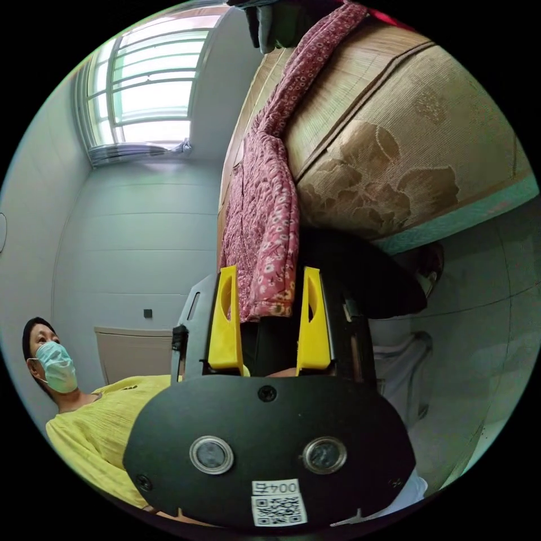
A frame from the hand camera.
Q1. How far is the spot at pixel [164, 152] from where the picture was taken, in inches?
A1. approx. 69.7 in

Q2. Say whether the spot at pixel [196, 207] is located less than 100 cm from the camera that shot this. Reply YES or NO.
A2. NO

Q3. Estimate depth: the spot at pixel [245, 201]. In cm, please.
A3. approx. 46.9 cm

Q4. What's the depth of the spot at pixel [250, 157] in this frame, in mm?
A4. approx. 450 mm

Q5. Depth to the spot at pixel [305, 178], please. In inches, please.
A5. approx. 8.5 in

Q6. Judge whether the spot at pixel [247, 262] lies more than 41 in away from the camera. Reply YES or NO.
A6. NO

